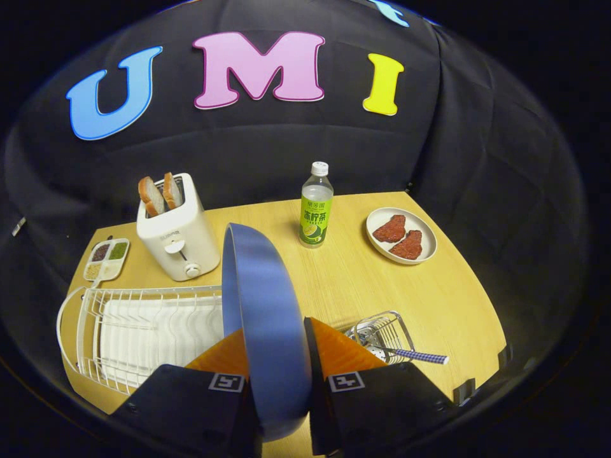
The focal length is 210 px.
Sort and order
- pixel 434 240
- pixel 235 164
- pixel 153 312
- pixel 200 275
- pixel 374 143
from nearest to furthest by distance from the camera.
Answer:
pixel 153 312
pixel 200 275
pixel 434 240
pixel 235 164
pixel 374 143

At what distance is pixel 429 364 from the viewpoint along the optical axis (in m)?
0.26

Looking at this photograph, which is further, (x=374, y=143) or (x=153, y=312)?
(x=374, y=143)

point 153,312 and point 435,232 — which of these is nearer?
point 153,312

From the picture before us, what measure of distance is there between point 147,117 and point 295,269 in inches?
22.72

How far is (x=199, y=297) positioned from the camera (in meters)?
0.33

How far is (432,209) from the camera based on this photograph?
878mm

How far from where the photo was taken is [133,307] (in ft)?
0.93

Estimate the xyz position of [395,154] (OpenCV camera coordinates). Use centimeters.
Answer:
(36.0, -33.7, 72.5)

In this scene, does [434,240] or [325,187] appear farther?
[434,240]

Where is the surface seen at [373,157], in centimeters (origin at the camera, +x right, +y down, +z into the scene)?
(25.5, -30.2, 70.0)

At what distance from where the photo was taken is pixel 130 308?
10.97 inches

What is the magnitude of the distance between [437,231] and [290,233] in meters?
0.45

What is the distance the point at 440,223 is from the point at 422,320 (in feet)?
2.33

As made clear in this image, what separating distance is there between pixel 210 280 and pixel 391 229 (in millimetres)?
458

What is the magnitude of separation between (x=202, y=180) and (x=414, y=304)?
2.152 feet

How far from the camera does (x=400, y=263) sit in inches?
17.96

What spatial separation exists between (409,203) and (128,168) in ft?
2.96

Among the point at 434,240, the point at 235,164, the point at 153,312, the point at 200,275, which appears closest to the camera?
the point at 153,312

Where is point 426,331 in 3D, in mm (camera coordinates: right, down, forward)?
(252, 231, 321)

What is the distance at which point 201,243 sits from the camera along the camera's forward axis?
0.34 m

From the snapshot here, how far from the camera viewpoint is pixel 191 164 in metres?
0.49

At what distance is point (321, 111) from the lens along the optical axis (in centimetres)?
51.0
